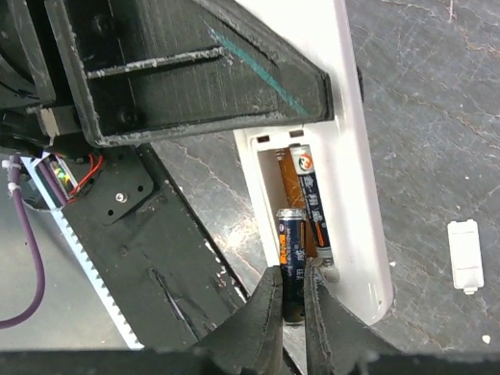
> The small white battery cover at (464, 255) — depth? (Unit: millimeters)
Approx. 351 mm.
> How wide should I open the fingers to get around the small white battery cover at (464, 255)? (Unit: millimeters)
Approx. 25 mm.
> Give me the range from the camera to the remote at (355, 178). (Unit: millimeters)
Approx. 136 mm.
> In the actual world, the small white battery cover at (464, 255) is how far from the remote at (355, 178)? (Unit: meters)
Approx. 0.250 m.
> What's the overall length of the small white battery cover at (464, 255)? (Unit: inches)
Approx. 2.4 in.
